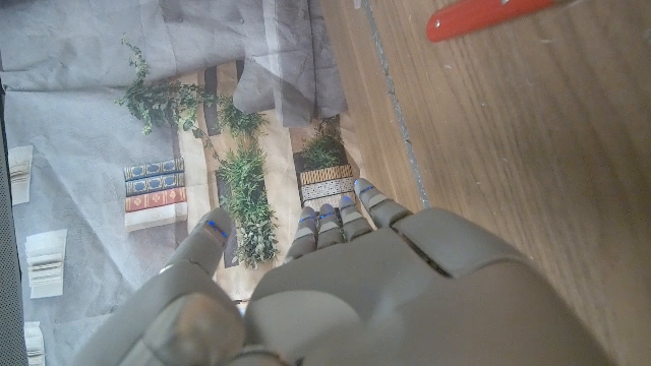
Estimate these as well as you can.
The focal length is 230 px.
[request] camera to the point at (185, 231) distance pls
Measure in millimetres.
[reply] That's 507 millimetres.
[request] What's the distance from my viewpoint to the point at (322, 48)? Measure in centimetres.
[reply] The depth is 56.8 centimetres.
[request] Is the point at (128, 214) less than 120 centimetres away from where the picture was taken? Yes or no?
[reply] Yes.
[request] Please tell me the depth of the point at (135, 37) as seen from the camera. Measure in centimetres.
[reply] I'd say 58.6 centimetres.
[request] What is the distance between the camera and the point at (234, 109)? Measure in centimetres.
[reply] Its depth is about 52.7 centimetres.
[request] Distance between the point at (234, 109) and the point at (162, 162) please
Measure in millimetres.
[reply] Roughly 201 millimetres in a straight line.
